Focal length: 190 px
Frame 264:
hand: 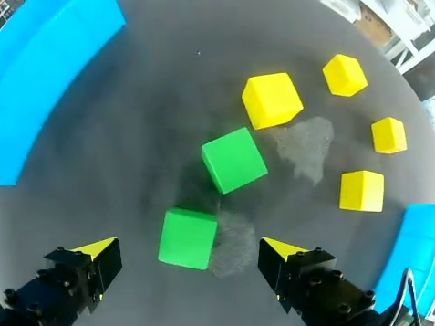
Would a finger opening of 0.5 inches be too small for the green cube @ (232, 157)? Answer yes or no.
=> Yes
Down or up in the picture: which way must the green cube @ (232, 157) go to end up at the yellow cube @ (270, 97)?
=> Up
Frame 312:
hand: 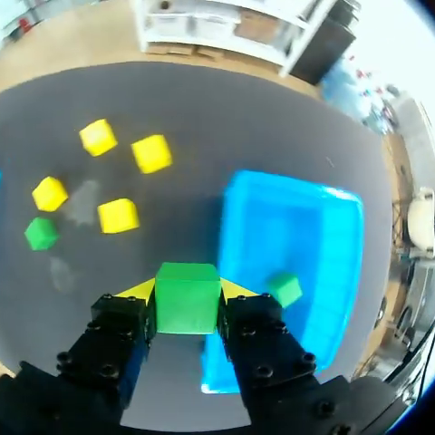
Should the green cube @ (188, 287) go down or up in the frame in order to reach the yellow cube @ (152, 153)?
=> Up
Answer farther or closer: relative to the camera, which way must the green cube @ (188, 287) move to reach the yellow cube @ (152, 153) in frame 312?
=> Farther
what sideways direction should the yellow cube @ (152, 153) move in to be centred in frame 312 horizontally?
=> Right
